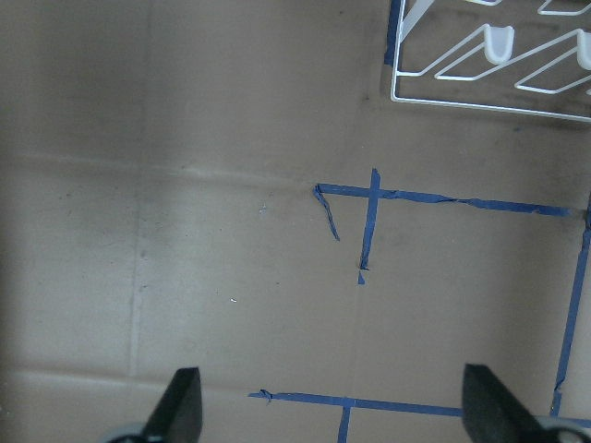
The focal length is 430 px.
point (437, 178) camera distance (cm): 46.6
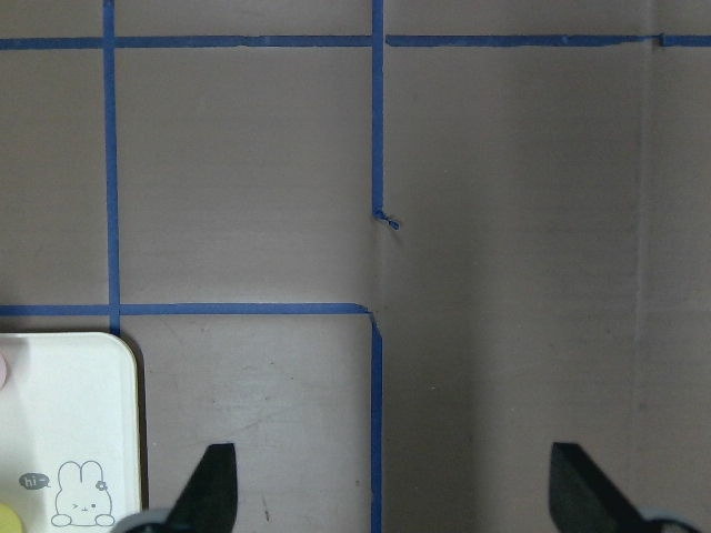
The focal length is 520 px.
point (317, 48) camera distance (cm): 46.0
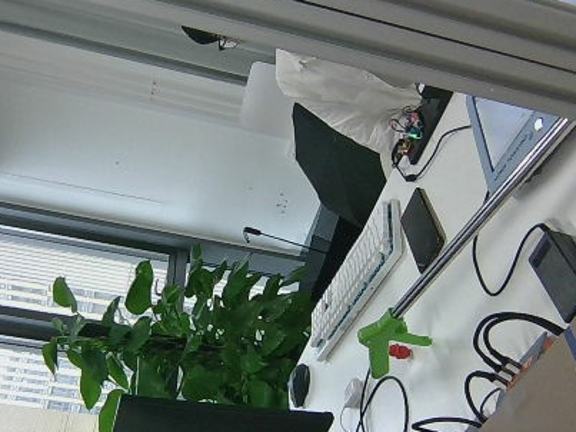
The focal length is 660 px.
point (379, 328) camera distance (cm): 98.1
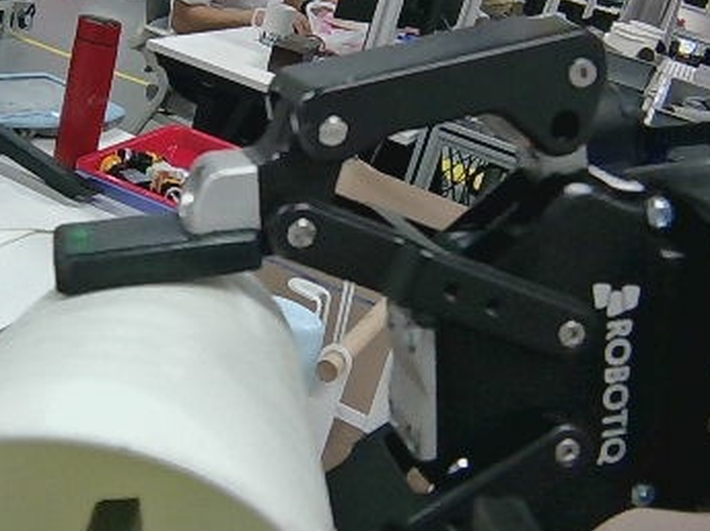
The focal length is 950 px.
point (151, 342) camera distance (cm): 15.0
